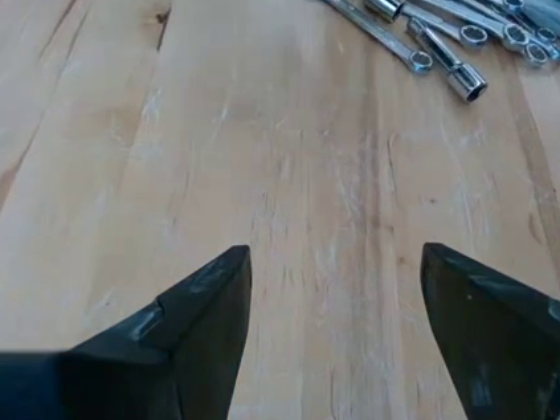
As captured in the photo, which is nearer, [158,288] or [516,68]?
[158,288]

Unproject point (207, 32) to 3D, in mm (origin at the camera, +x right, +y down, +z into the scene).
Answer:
(-43, -104, 251)

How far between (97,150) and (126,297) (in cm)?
7.3

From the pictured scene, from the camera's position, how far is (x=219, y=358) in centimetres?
8.2

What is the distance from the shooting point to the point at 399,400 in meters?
0.17

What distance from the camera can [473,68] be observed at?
0.26m

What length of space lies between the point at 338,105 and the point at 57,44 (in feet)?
0.51

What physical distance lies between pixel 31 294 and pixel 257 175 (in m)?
0.11

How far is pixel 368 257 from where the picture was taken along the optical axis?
0.666 feet

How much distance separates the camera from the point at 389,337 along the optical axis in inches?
7.36

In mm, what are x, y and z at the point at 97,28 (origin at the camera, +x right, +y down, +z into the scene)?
(-101, -100, 237)

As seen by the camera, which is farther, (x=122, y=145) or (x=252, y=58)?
(x=252, y=58)

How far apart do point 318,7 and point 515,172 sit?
0.16m

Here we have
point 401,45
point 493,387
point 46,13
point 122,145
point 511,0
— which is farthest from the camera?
point 511,0

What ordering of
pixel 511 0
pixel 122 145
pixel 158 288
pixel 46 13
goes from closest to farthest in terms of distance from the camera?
pixel 158 288, pixel 122 145, pixel 46 13, pixel 511 0

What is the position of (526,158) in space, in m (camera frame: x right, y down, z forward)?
(0.147, -0.031, 0.252)

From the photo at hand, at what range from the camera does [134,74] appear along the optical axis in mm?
227

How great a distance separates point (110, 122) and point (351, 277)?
0.449ft

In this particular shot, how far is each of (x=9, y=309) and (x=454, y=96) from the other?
258 millimetres

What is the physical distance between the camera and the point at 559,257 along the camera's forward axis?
0.732 feet

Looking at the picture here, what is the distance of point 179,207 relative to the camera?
0.647 feet

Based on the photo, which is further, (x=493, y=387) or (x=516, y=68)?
(x=516, y=68)

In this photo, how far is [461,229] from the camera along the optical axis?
8.65 inches
